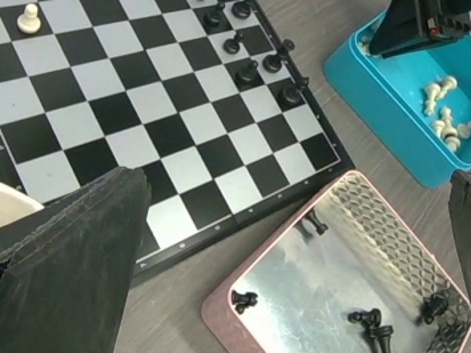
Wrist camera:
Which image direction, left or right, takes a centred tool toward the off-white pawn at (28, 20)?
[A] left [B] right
[A] left

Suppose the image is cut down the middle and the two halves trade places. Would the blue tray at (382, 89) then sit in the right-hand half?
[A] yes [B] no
[B] no

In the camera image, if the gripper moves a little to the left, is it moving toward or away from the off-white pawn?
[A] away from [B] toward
[B] toward

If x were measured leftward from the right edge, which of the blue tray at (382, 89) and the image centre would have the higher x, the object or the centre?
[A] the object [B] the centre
[B] the centre

